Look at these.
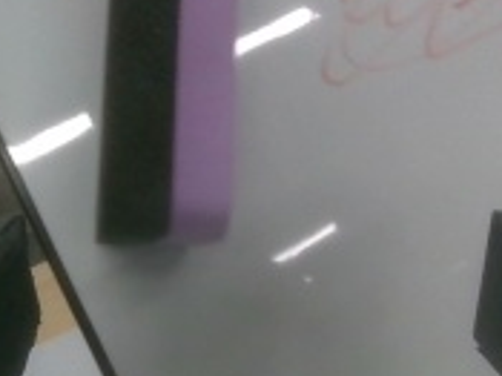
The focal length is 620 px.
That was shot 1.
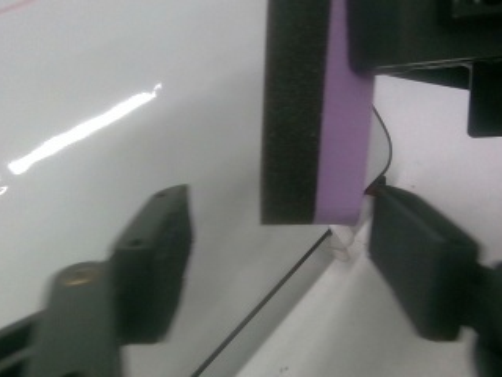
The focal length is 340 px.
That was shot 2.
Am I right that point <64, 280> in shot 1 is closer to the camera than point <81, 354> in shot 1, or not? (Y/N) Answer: Y
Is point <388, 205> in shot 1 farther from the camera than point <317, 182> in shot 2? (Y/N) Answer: Y
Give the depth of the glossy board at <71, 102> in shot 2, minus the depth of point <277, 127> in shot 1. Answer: -2.7 cm
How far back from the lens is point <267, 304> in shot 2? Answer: 22.6 cm
